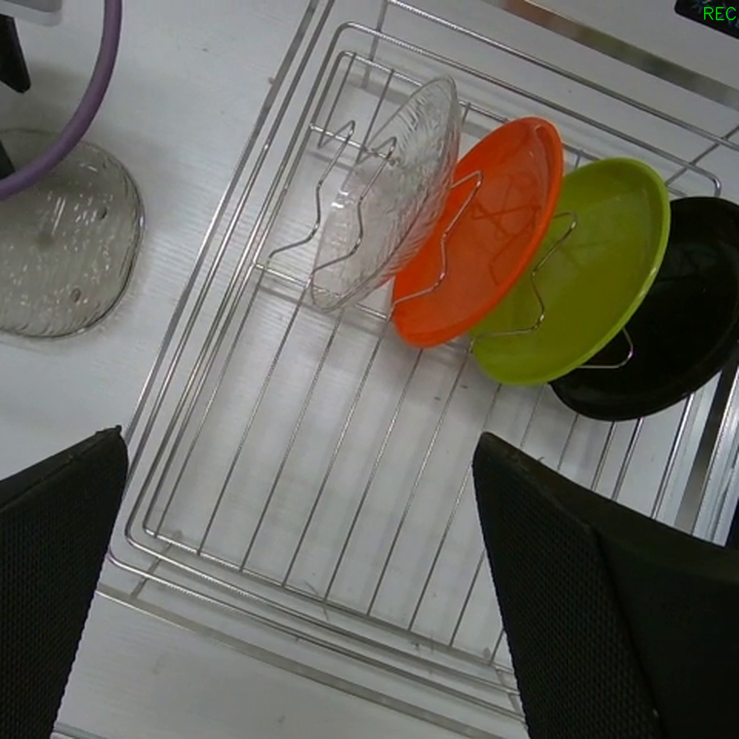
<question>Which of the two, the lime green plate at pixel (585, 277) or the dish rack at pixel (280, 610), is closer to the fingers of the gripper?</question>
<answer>The lime green plate — that one's closer.</answer>
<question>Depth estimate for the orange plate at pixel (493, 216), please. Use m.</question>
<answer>The orange plate at pixel (493, 216) sits about 0.355 meters away.</answer>
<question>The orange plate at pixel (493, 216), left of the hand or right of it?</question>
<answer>That's right.</answer>
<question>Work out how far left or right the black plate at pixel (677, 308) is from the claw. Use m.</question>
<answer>About 0.209 meters right, I think.</answer>
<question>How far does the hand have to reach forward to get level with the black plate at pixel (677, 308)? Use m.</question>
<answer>Approximately 0.169 meters.</answer>
